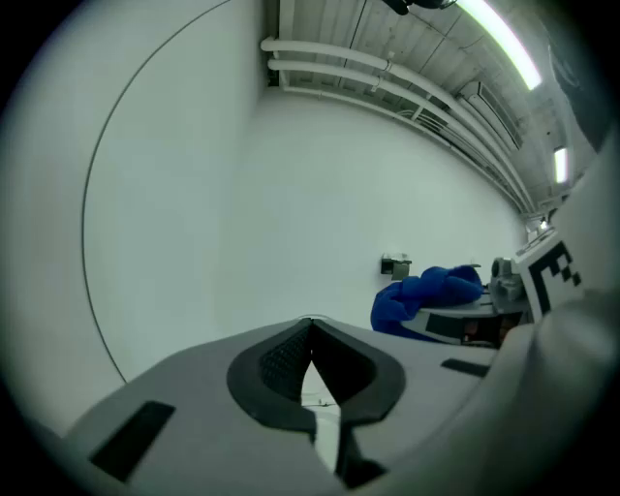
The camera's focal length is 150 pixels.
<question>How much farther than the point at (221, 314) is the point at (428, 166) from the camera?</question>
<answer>About 36 centimetres further away.</answer>
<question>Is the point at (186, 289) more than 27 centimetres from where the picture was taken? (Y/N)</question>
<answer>Y.</answer>
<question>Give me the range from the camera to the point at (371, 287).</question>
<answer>Somewhere near 90 centimetres.</answer>
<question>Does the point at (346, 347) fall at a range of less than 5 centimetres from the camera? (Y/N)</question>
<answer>N.</answer>
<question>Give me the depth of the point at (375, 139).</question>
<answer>Its depth is about 102 centimetres.</answer>
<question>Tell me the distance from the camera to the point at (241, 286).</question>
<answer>Depth: 77 centimetres.</answer>
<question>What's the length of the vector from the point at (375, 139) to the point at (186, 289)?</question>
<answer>My estimate is 164 centimetres.</answer>
